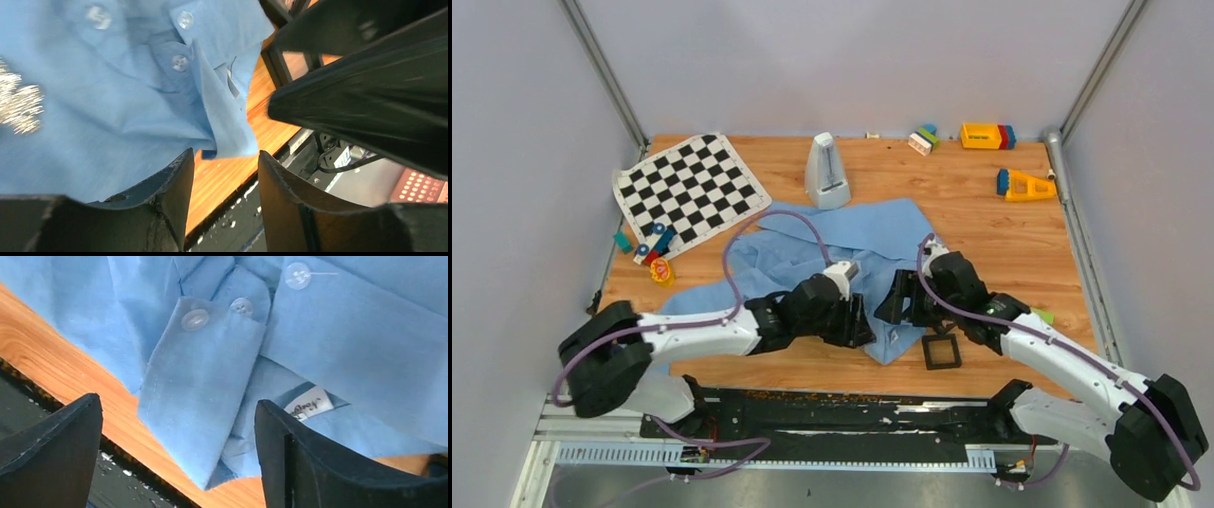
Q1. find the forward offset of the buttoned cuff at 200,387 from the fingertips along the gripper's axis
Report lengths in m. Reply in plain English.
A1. Along the tool axis, the buttoned cuff at 200,387 sits beyond the tool tip by 0.019 m.

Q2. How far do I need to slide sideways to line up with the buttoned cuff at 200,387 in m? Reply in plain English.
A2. The arm's lateral step to align the jaws with the buttoned cuff at 200,387 is 0.010 m to the right.

